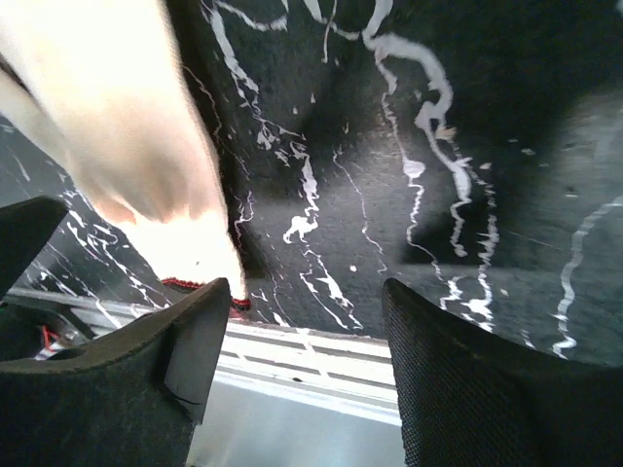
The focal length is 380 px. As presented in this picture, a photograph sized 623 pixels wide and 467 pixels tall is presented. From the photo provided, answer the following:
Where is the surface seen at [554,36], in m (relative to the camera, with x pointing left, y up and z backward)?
(-0.056, 0.046, -0.087)

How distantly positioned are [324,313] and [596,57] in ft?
0.508

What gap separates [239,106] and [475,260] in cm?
10.2

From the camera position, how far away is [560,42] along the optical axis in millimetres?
87

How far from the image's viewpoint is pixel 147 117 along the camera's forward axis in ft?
0.468

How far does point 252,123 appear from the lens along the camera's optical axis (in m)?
0.137

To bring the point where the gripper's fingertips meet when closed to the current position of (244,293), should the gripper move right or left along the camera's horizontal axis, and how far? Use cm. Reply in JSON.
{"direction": "left", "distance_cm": 3.0}

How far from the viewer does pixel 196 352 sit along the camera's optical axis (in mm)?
107

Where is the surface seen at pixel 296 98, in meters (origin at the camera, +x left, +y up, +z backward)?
(0.005, 0.045, -0.123)

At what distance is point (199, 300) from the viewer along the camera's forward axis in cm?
11.4

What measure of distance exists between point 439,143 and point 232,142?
0.251 feet

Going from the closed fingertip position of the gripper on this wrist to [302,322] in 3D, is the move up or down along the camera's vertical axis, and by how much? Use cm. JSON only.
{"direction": "down", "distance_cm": 2.9}

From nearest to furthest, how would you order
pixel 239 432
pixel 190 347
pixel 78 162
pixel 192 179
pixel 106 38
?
pixel 190 347
pixel 106 38
pixel 192 179
pixel 78 162
pixel 239 432

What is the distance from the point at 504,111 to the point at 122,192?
161mm

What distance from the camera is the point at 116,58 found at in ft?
0.428

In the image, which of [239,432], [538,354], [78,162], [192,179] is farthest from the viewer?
[239,432]

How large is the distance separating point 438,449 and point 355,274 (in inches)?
3.61

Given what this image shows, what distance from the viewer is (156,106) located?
5.40 inches

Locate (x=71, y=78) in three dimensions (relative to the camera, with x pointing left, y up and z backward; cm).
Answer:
(9.3, 6.2, -14.6)

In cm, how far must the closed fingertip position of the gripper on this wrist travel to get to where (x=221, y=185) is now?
5.9

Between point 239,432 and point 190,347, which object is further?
point 239,432

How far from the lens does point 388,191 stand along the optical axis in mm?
134

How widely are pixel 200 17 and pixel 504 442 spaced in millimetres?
133

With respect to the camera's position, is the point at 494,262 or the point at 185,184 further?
the point at 185,184

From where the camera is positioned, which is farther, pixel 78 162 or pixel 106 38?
pixel 78 162

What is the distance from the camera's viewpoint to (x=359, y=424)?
28.1 cm

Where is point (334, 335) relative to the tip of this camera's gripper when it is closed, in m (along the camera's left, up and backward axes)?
(-0.015, -0.035, -0.066)
